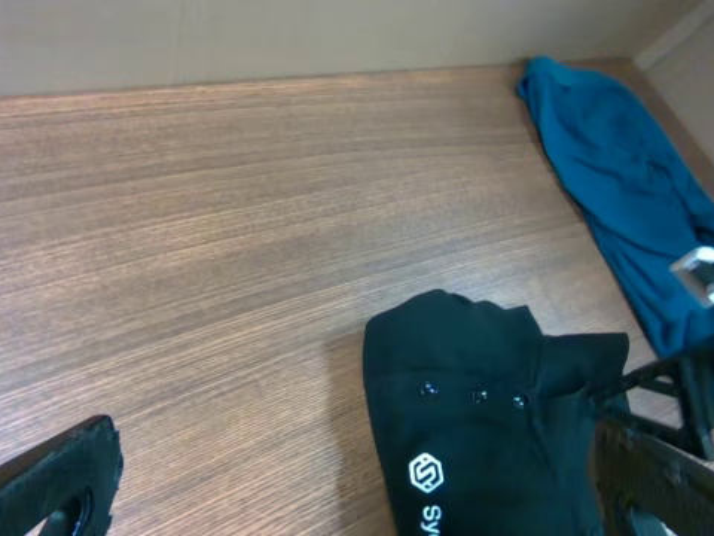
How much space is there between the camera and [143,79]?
1.400 ft

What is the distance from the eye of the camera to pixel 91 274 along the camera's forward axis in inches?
13.62

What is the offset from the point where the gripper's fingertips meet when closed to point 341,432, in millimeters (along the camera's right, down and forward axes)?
(-11, 89, 264)

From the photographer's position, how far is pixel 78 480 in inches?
3.19

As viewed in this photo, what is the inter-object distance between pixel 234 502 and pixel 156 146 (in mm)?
289

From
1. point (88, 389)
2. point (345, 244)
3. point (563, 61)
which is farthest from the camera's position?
point (563, 61)

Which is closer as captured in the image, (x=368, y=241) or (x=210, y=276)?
(x=210, y=276)

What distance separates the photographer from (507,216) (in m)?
0.528

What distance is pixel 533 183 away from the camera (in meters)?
0.569

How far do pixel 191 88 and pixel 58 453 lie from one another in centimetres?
43.6

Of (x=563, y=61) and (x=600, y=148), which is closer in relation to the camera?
(x=600, y=148)

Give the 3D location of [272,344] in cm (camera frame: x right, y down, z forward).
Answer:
(-6.4, 5.9, 37.0)

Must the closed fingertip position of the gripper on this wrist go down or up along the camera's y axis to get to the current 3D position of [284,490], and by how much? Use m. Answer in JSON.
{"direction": "down", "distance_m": 0.118}

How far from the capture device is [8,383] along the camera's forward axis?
0.299m

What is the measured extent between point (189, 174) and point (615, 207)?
482 mm

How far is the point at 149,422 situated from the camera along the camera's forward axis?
12.50 inches

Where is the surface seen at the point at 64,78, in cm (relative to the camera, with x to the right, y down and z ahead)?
(-23.9, -15.5, 39.1)

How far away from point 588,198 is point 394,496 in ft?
1.395

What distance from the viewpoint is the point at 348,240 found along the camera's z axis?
0.439 m

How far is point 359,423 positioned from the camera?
0.367 metres

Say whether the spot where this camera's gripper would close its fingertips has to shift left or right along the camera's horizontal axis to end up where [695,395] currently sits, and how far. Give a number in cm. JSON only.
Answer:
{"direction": "right", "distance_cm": 20.3}

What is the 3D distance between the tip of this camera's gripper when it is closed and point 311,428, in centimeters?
27.2

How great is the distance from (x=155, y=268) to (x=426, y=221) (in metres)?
0.255

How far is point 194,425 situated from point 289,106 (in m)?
0.315

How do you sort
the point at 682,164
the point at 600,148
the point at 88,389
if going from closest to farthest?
the point at 88,389 → the point at 600,148 → the point at 682,164

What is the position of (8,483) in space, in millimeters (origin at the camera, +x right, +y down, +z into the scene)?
(-49, 30, 67)

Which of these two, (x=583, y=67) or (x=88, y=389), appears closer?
(x=88, y=389)
